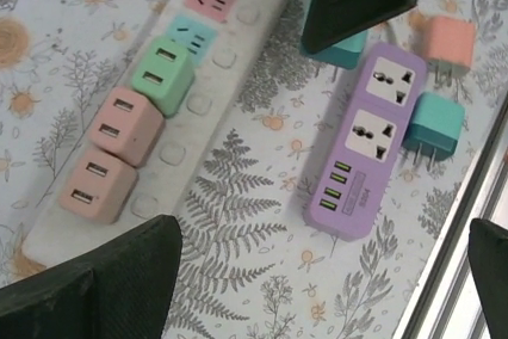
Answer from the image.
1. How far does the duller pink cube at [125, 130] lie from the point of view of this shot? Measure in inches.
Roughly 11.2 inches from the viewpoint.
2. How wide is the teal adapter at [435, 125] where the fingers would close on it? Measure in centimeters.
My estimate is 4.3 centimeters.
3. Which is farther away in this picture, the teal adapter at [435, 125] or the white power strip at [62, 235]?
The farther one is the teal adapter.
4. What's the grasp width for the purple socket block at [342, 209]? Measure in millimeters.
49 millimeters wide.
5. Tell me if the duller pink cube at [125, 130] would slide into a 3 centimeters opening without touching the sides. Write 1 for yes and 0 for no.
0
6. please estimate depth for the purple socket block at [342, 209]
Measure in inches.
About 13.6 inches.
